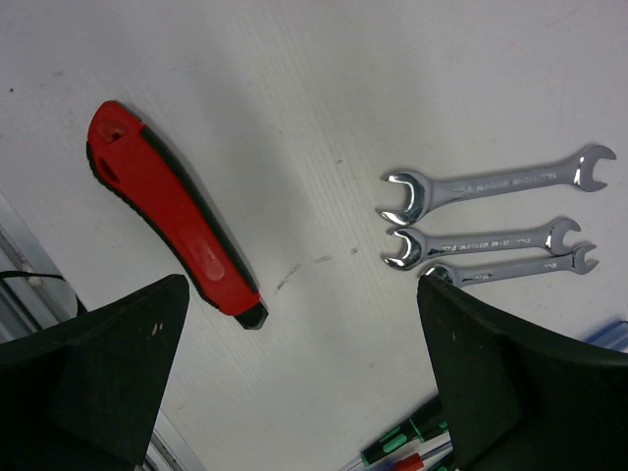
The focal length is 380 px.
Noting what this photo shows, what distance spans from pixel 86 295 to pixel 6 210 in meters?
0.07

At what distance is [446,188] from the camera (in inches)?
10.36

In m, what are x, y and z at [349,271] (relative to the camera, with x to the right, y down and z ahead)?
(0.023, 0.021, 0.266)

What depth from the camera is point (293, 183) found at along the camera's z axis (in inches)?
9.62

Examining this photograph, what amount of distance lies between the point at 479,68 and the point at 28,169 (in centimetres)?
28.1

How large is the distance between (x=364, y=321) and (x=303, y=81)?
6.57 inches

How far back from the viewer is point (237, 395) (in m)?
0.27

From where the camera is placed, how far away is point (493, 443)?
0.284 ft

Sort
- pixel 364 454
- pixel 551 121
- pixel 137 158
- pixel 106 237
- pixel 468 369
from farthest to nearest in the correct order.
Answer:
pixel 364 454
pixel 551 121
pixel 106 237
pixel 137 158
pixel 468 369

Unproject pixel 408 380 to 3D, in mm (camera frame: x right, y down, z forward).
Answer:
(72, 109, 298)

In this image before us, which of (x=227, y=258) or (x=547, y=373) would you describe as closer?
(x=547, y=373)

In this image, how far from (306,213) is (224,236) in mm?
55

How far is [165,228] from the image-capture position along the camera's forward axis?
0.22 m

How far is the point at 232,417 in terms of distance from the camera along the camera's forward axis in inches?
10.90

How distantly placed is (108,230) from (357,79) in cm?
17.7

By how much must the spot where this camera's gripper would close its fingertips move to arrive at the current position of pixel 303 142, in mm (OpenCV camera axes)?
(-2, -78, 90)

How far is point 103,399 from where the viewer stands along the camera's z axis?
91mm

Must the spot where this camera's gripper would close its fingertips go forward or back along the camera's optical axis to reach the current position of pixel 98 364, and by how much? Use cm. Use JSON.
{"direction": "back", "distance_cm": 6.0}

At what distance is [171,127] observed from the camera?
22.2cm

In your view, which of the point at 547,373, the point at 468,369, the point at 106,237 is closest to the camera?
the point at 547,373

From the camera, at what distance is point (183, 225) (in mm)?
218

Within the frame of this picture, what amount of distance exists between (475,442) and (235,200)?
0.19 meters

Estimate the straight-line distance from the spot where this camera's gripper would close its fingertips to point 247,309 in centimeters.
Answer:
10.7

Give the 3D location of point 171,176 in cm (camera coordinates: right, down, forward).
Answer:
(-8.0, -3.5, 20.9)

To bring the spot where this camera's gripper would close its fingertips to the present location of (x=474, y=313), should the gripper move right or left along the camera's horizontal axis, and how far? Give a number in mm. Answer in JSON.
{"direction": "right", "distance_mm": 47}
